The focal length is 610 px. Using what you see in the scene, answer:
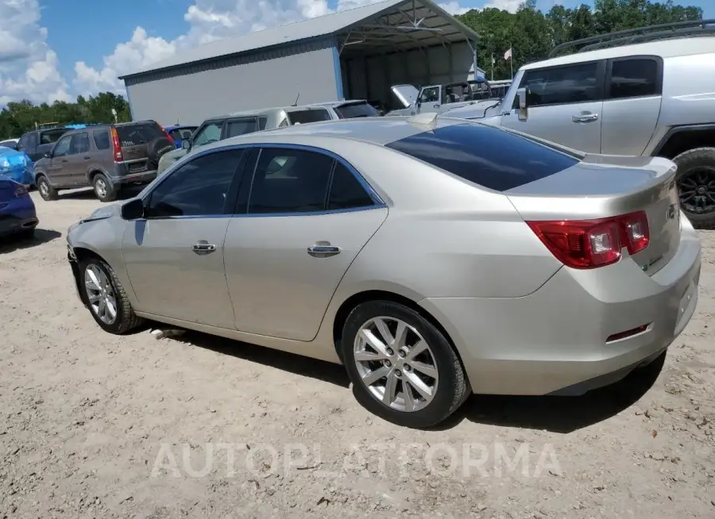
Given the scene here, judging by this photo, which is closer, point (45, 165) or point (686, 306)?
point (686, 306)

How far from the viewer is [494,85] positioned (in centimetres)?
2353

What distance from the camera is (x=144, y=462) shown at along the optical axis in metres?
3.24

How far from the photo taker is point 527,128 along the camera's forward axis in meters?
7.72

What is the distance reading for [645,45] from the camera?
685cm

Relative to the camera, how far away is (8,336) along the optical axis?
17.7 ft

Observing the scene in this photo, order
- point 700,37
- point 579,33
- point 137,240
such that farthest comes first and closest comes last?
point 579,33
point 700,37
point 137,240

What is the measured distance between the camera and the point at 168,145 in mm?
13945

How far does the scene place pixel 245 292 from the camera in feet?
12.3

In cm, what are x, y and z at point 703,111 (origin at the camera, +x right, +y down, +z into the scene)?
(360, -154, 632)

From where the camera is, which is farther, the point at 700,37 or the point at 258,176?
the point at 700,37

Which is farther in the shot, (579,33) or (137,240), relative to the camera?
(579,33)

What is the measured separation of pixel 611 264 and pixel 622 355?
413 millimetres

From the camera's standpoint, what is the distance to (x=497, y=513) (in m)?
2.58

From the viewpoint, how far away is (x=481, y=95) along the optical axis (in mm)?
17781

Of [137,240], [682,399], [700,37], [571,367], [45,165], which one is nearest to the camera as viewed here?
[571,367]

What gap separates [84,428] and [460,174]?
268 cm

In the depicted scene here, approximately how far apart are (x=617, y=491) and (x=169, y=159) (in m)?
10.9

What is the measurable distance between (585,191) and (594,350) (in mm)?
718

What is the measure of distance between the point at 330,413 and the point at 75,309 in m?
3.60

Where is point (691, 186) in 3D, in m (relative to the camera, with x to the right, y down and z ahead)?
(3.58, -0.79, 6.50)

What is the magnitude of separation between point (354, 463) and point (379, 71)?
3043 cm

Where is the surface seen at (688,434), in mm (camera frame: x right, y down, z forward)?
(1612, 853, 2953)
